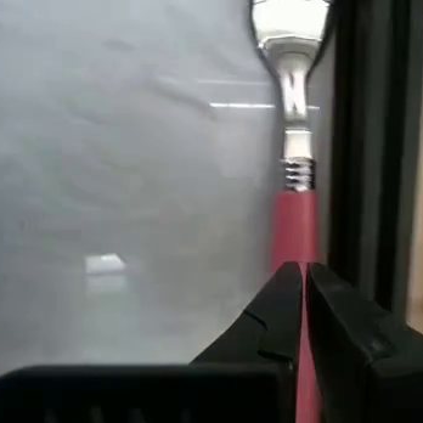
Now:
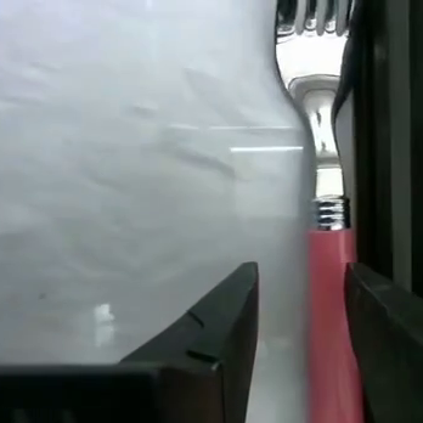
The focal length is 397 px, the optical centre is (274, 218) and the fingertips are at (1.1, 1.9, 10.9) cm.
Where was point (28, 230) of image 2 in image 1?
[11, 162]
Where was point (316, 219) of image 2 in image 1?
[283, 179]
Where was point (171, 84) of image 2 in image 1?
[156, 21]
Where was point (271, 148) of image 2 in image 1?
[246, 104]
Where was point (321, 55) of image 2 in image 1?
[299, 15]
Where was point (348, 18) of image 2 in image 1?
out of view
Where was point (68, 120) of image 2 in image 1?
[51, 52]
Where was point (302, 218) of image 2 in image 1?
[271, 175]
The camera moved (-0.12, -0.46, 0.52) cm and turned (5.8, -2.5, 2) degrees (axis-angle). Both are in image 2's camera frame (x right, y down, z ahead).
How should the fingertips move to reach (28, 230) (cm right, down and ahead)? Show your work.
In image 1: (11, 162)
Lens distortion: small
Corrected for the turn = (11, 162) rotated by (-5.8, 2.5, -2) degrees = (36, 212)
Shift in y = 212 - 230 = -18 px
Pixels from centre = 212 - 218 = -6 px
Depth = (focal length * move down - pixels from centre * move ahead) / shift = (397 * (-0.46) - (-6) * 0.52) / (-18) = (-182.62 - (-3.12)) / (-18) = -179.5 / (-18) = 10.0 cm
Right of the camera = (x - centre x) * depth / focal length = (28 - 274) * 10.0 / 397 = -6.2 cm
Down from the camera = (y - centre y) * depth / focal length = (230 - 218) * 10.0 / 397 = 0.3 cm
From the fingertips = (right, down, depth) - fingertips = (-6.2, 0.3, 10.0) - (1.1, 1.9, 10.9) = (-7.3, -1.6, -0.9) cm
Between the fingers? no
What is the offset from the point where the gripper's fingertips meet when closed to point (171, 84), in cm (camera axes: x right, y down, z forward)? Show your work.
In image 1: (156, 21)
Lens distortion: small
Corrected for the turn = (156, 21) rotated by (-5.8, 2.5, -2) degrees = (173, 74)
Shift in y = 74 - 84 = -10 px
Pixels from centre = 74 - 218 = -144 px
Depth = (focal length * move down - pixels from centre * move ahead) / shift = (397 * (-0.46) - (-144) * 0.52) / (-10) = (-182.62 - (-74.88)) / (-10) = -107.74 / (-10) = 10.8 cm
Right of the camera = (x - centre x) * depth / focal length = (171 - 274) * 10.8 / 397 = -2.8 cm
Down from the camera = (y - centre y) * depth / focal length = (84 - 218) * 10.8 / 397 = -3.6 cm
From the fingertips = (right, down, depth) - fingertips = (-2.8, -3.6, 10.8) - (1.1, 1.9, 10.9) = (-3.9, -5.5, -0.1) cm
Between the fingers? no
